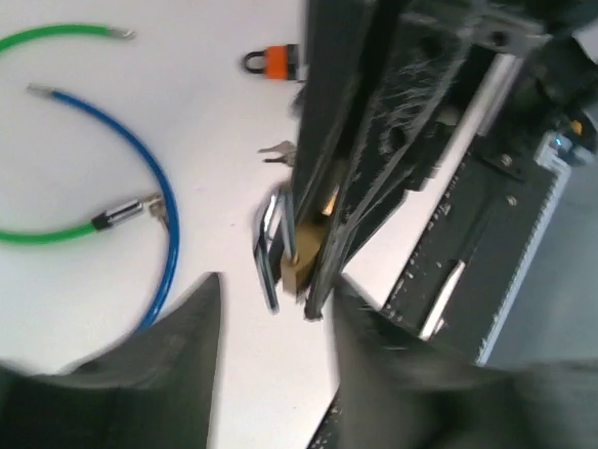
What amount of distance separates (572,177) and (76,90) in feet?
2.15

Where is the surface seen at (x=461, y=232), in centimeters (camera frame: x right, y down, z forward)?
(20.0, 1.0, 55.0)

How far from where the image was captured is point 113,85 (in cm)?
55.7

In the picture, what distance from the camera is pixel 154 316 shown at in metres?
0.48

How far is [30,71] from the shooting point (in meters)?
0.55

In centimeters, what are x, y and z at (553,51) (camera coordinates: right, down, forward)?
(27.6, -18.7, 48.7)

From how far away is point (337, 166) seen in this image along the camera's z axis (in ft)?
0.57

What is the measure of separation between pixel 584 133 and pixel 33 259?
712 mm

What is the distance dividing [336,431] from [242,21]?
0.53 m

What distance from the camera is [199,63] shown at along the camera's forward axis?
57.8 centimetres

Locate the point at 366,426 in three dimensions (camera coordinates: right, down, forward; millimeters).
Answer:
(14, 43, 93)

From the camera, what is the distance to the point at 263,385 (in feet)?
1.58

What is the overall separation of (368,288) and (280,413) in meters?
0.17

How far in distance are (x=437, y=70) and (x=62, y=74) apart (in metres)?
0.56

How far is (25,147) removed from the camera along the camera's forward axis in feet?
1.72

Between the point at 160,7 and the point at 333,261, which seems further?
the point at 160,7

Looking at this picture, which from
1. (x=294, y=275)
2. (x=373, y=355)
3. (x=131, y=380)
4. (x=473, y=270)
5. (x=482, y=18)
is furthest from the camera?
(x=473, y=270)

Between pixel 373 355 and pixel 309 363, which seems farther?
pixel 309 363

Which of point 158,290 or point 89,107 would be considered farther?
point 89,107

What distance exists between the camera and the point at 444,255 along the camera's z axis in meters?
0.54

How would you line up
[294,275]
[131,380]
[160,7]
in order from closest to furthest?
[131,380] < [294,275] < [160,7]

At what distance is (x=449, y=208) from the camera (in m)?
0.56

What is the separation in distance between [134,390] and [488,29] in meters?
0.15
